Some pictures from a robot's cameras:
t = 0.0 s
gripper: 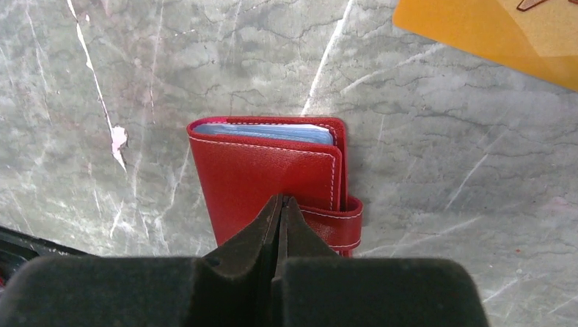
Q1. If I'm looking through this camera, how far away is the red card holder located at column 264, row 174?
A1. approx. 14.7 cm

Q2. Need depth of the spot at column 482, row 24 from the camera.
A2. approx. 10.4 cm

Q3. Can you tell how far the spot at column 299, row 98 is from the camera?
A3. approx. 14.1 cm

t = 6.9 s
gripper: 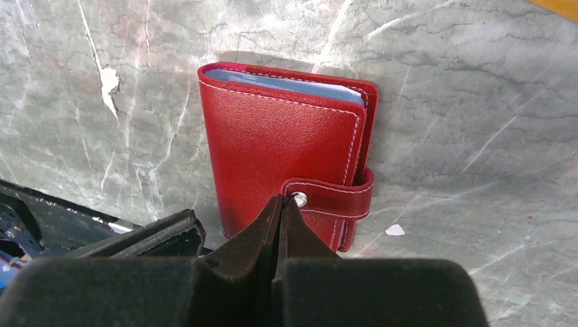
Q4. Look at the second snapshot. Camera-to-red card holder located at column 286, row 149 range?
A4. approx. 14.2 cm

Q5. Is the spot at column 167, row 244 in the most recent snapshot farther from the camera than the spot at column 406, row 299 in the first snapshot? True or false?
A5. true

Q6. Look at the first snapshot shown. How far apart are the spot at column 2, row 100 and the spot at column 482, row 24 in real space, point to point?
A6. approx. 28.0 cm

